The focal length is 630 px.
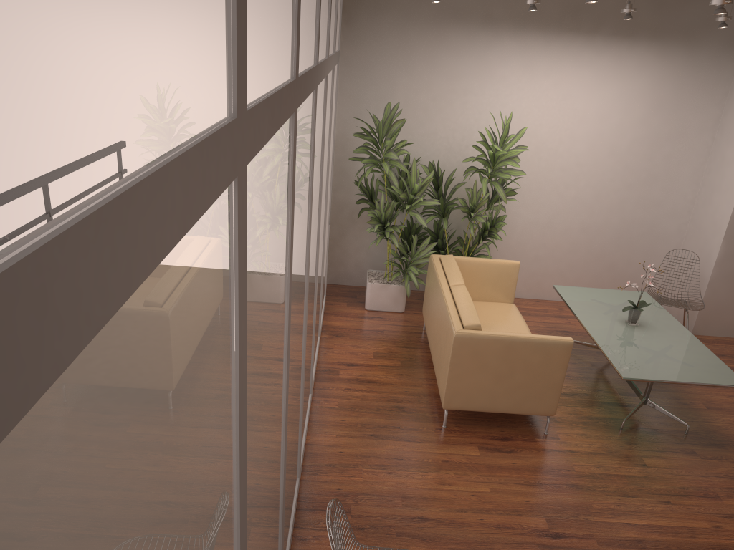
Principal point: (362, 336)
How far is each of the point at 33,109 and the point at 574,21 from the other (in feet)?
22.4

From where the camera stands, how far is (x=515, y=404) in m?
4.69

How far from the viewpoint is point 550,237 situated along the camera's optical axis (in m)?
7.09

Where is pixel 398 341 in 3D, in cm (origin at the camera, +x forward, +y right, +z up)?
(608, 34, -5)

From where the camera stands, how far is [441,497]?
4059 millimetres

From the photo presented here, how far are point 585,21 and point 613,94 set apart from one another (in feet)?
2.50

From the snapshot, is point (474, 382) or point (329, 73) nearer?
point (329, 73)

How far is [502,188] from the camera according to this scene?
6.02 meters

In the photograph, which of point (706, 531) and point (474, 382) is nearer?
point (706, 531)

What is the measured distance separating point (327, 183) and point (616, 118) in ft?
11.1

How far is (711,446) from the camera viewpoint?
485 cm

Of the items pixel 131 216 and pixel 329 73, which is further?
pixel 329 73

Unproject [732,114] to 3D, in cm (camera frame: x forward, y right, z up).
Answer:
(633, 371, 222)

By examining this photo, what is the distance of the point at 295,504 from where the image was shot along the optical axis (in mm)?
3731

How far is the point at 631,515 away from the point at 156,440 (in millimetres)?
3964

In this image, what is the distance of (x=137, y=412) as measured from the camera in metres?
0.67

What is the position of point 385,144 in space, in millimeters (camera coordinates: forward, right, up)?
(5920, 215, 1799)

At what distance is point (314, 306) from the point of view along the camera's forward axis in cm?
445

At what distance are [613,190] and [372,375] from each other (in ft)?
11.7

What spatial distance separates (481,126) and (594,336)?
2687 millimetres

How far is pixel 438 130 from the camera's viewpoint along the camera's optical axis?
21.6 feet

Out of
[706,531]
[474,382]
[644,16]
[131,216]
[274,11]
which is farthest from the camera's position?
[644,16]

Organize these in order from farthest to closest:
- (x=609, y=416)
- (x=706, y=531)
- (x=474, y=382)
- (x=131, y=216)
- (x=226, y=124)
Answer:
(x=609, y=416) > (x=474, y=382) > (x=706, y=531) > (x=226, y=124) > (x=131, y=216)
